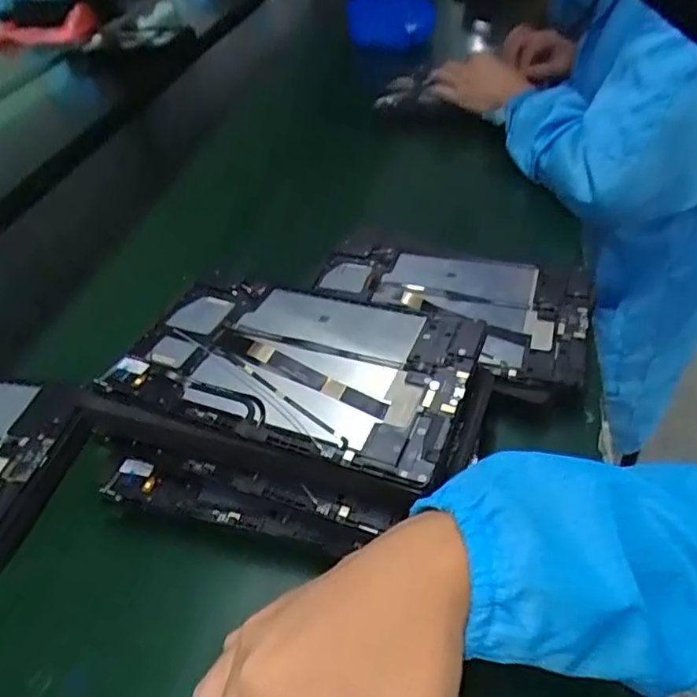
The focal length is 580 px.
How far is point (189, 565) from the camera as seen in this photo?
1.258 ft

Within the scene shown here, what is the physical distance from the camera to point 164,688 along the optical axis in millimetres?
358

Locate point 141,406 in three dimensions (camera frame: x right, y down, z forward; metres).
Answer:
(-0.136, 0.038, 0.380)

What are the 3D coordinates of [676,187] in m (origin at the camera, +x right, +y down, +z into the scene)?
(0.334, -0.164, 0.587)

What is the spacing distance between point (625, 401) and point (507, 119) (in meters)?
0.44

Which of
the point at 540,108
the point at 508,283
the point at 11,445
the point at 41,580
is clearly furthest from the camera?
the point at 540,108

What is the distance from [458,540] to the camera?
10.42 inches

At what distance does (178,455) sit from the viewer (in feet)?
1.26

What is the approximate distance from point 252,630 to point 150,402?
176 millimetres

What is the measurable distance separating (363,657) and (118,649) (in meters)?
0.21

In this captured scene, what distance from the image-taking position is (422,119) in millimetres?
843

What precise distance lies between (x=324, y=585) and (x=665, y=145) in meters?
0.53

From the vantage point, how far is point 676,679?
277mm

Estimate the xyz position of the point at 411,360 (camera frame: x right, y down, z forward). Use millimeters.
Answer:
(42, 8, 390)

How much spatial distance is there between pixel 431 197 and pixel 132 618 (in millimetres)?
802

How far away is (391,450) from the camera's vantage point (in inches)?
13.12

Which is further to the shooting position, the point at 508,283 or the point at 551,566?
the point at 508,283

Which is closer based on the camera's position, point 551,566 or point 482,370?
point 551,566

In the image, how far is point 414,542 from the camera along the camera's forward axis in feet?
0.88

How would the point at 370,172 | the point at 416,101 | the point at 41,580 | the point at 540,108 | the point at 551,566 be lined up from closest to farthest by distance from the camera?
the point at 551,566 < the point at 41,580 < the point at 540,108 < the point at 416,101 < the point at 370,172

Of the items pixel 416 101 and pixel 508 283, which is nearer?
pixel 508 283

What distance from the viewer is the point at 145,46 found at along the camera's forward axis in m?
1.24

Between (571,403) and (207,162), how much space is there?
4.288 feet
